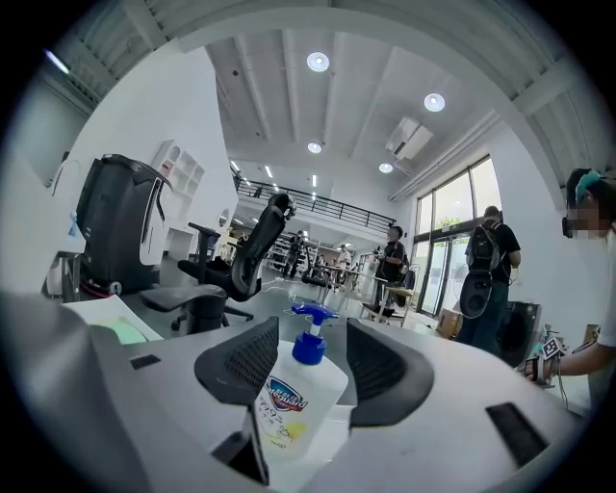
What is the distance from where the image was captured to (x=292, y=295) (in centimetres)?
281.6

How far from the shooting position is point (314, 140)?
584.5cm

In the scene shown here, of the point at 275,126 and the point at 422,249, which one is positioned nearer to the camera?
the point at 422,249

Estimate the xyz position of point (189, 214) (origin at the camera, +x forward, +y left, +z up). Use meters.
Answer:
(2.362, 2.426, 0.681)

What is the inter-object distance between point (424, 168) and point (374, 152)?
2.220 m

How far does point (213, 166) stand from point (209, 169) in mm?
165

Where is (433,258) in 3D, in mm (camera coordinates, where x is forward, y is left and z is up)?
(3913, -3981, -328)

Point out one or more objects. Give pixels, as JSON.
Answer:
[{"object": "blue pump", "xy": [309, 349]}]

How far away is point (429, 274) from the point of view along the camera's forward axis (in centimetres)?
390.1

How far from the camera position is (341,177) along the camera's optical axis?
249.30 inches

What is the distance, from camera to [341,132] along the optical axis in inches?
196.49

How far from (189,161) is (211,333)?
10.765 feet

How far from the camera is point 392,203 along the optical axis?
628.3 centimetres

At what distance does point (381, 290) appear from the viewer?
1703mm

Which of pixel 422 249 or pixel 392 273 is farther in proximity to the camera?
pixel 422 249

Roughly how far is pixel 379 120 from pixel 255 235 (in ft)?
19.609

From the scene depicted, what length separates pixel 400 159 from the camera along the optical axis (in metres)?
4.326

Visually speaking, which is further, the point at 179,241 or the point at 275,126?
the point at 275,126
